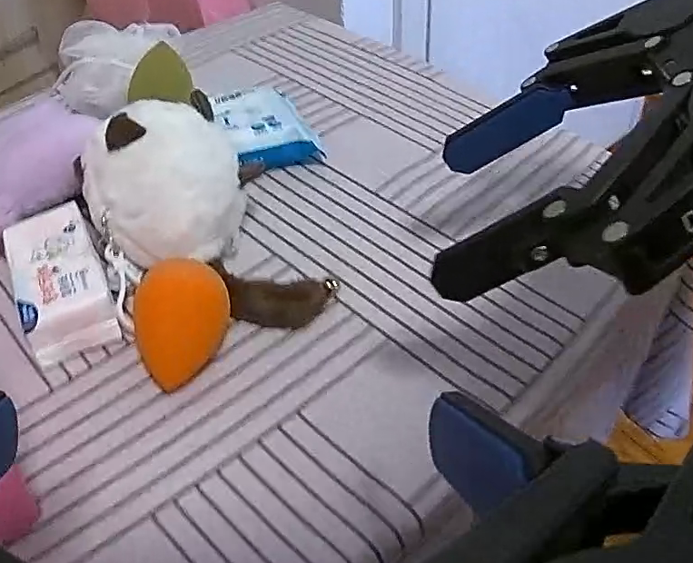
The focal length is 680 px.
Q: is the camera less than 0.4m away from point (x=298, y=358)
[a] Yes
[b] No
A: [a]
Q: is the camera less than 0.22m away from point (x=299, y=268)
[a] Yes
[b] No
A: [b]
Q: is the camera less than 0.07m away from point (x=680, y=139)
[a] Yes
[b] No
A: [b]
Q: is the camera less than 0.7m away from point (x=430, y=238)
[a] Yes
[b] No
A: [a]
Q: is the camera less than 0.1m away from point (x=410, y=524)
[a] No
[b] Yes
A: [a]
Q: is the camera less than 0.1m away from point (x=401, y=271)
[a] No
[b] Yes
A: [a]
